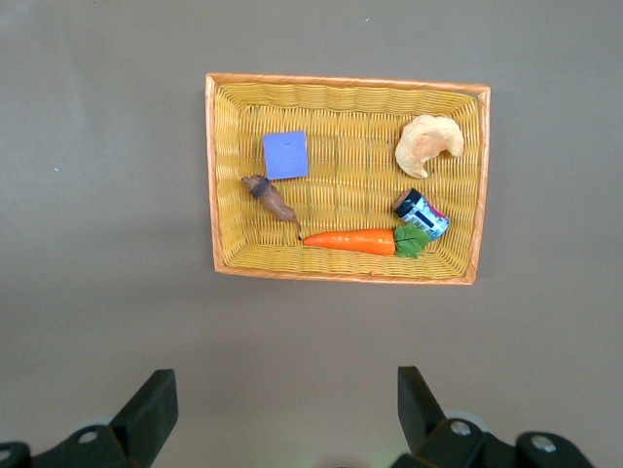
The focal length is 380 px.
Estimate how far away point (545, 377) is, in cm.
64.1
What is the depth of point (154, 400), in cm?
12.7
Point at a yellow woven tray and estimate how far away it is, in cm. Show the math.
Location: (353, 119)
Edge pixels: (209, 174), (486, 185)
Size in the image = √((486 - 209)² + (185 - 174)²) = 277 px
True size ≈ 39.7 cm
Distance = focal length × true size / size in the image = 380 × 39.7 / 277 = 54.5 cm
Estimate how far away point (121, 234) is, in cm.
61.5
